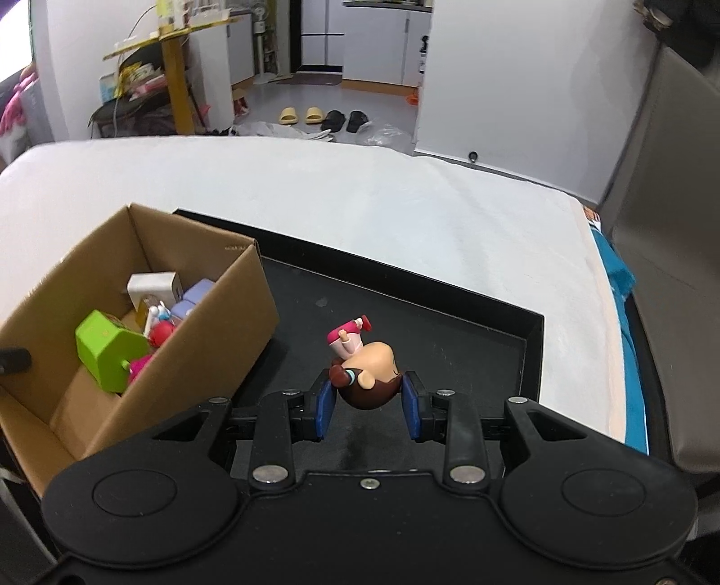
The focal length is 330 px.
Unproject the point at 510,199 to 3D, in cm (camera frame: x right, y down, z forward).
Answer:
(19.3, -13.6, 41.4)

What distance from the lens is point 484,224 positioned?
1.222 feet

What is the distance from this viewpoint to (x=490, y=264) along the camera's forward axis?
327mm

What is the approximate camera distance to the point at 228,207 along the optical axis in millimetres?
375

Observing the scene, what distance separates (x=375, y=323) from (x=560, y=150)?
1.273 metres

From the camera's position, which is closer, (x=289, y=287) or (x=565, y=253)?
(x=289, y=287)

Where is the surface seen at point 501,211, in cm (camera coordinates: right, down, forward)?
(16.7, -11.1, 39.2)

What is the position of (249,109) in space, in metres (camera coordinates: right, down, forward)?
(-0.750, -1.191, 1.769)

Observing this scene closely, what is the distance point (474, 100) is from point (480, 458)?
4.396 ft

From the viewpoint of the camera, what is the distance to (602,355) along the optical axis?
25.0 centimetres

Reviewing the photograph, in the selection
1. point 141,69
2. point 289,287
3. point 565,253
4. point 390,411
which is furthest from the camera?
point 141,69

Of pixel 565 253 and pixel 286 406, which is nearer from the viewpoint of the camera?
pixel 286 406

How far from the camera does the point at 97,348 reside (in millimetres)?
167

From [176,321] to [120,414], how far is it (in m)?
0.100

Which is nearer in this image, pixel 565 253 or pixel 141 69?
pixel 565 253

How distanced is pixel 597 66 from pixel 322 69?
2.346 m

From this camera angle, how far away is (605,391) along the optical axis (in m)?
0.227

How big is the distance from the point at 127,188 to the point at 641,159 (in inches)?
32.56

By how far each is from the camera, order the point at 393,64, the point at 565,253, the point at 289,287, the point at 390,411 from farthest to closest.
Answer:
the point at 393,64 > the point at 565,253 > the point at 289,287 > the point at 390,411

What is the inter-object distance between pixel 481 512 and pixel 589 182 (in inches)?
59.40

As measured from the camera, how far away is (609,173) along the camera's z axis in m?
1.062

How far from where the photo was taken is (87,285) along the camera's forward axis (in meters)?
0.190

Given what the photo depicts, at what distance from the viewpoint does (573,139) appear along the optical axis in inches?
40.59
